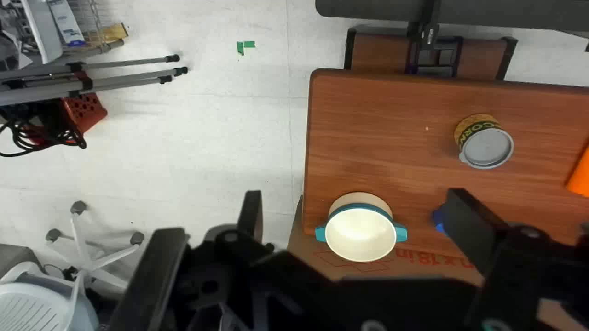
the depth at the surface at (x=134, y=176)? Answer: 182.4cm.
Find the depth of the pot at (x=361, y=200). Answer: 61.8cm.
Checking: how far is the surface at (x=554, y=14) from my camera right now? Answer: 47.2cm.
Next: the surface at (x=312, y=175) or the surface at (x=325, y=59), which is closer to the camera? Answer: The surface at (x=312, y=175).
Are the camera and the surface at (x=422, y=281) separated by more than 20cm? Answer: No.
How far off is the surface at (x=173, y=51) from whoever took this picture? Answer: 135.3cm.
